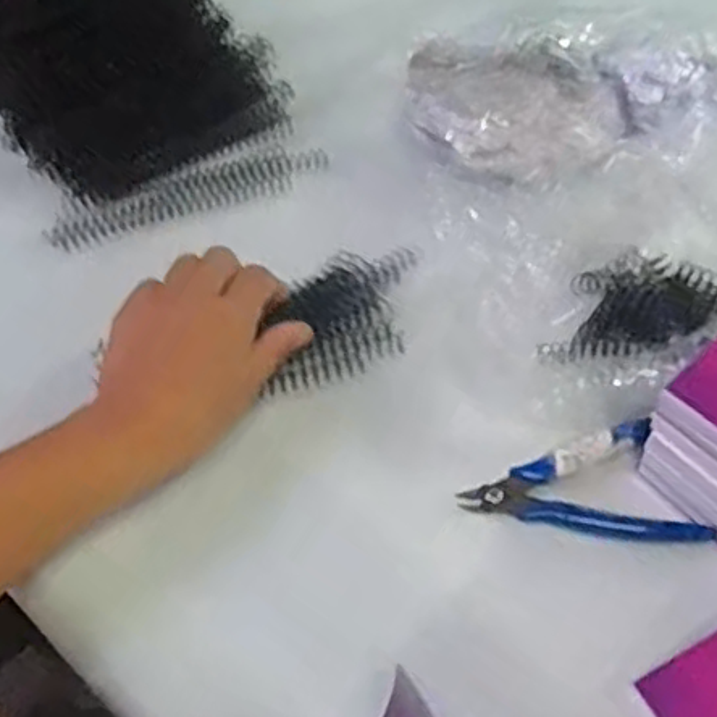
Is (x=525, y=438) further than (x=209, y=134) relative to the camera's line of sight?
No

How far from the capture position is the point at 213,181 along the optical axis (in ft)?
1.941

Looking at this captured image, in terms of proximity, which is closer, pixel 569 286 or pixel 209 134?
pixel 569 286

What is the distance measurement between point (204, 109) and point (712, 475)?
0.396 meters

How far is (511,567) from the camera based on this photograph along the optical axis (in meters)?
0.436

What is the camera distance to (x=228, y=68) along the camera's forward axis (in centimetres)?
62.1

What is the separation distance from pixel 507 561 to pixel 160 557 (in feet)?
0.549

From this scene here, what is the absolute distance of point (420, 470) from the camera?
46.6 cm

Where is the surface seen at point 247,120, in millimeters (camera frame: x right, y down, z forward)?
(-76, -161, 610)

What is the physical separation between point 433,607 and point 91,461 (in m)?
0.175

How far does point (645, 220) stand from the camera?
0.545 metres

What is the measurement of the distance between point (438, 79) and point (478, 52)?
42 millimetres

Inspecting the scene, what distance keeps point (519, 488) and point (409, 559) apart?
0.221ft

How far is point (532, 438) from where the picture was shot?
474 mm

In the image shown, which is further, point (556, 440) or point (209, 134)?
point (209, 134)

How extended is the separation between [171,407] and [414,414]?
5.26 inches

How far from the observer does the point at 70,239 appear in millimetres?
554

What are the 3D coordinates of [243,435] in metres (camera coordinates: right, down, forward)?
(-0.061, 0.041, 0.466)

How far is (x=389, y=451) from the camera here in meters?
0.472

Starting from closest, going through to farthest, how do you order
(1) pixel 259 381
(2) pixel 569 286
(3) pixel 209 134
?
(1) pixel 259 381
(2) pixel 569 286
(3) pixel 209 134

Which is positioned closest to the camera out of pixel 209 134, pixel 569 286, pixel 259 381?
pixel 259 381

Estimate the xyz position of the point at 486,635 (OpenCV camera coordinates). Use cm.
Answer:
(5.9, 12.9, 41.9)

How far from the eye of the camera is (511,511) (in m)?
0.452
